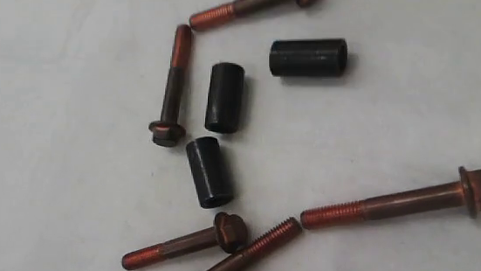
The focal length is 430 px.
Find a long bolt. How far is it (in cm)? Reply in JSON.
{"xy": [167, 131], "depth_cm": 21.9}
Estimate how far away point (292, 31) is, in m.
0.211
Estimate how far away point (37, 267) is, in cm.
25.8
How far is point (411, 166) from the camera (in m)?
0.176
